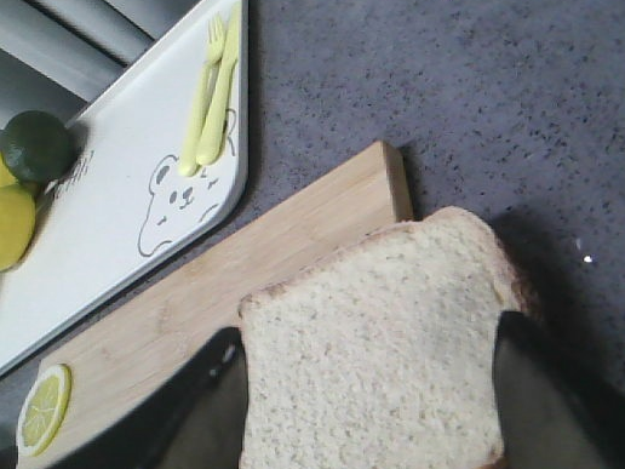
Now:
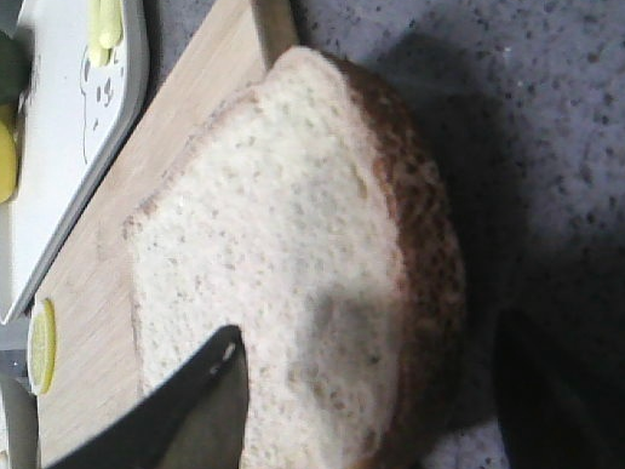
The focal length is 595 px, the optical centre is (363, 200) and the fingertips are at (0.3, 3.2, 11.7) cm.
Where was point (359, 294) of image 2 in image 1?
[491, 362]
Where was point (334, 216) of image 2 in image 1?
[474, 312]
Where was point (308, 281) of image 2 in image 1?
[446, 351]
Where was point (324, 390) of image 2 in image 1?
[451, 424]
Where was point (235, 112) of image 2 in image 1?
[389, 236]
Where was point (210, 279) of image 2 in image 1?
[342, 346]
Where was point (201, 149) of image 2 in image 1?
[348, 255]
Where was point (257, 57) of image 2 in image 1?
[387, 204]
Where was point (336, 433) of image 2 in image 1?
[460, 451]
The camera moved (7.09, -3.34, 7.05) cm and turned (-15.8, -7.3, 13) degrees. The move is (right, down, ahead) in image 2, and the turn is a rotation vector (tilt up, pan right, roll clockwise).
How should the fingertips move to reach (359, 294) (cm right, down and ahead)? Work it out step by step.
Same point in image 1: (491, 362)
Lens distortion: small
Without the rotation = (491, 362) rotated by (15.8, 7.3, -13) degrees = (583, 157)
Disparity in x = 583 - 359 = 224 px
Pixels from centre = 583 - 363 = 220 px
Depth = (focal length × move right - pixels from centre × move ahead) / disparity = (595 × 7.09 - 220 × 7.05) / 224 = (4218.55 - 1551) / 224 = 2667.55 / 224 = 11.9 cm
Right of the camera = (x - centre x) × depth / focal length = (359 - 363) × 11.9 / 595 = -0.1 cm
Down from the camera = (y - centre y) × depth / focal length = (294 - 200) × 11.9 / 595 = 1.9 cm
Offset = (right, down, depth) - fingertips = (-0.1, 1.9, 11.9) - (0.3, 3.2, 11.7) = (-0.4, -1.3, 0.2) cm
Is that point where the fingertips would close? maybe
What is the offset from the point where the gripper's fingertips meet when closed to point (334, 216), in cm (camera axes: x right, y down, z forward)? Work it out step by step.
Same point in image 1: (474, 312)
Lens distortion: small
Without the rotation = (474, 312) rotated by (15.8, 7.3, -13) degrees = (558, 111)
Disparity in x = 558 - 334 = 224 px
Pixels from centre = 558 - 363 = 195 px
Depth = (focal length × move right - pixels from centre × move ahead) / disparity = (595 × 7.09 - 195 × 7.05) / 224 = (4218.55 - 1374.75) / 224 = 2843.8 / 224 = 12.7 cm
Right of the camera = (x - centre x) × depth / focal length = (334 - 363) × 12.7 / 595 = -0.6 cm
Down from the camera = (y - centre y) × depth / focal length = (216 - 200) × 12.7 / 595 = 0.3 cm
Offset = (right, down, depth) - fingertips = (-0.6, 0.3, 12.7) - (0.3, 3.2, 11.7) = (-0.9, -2.9, 1.0) cm
Is that point where the fingertips would close? no
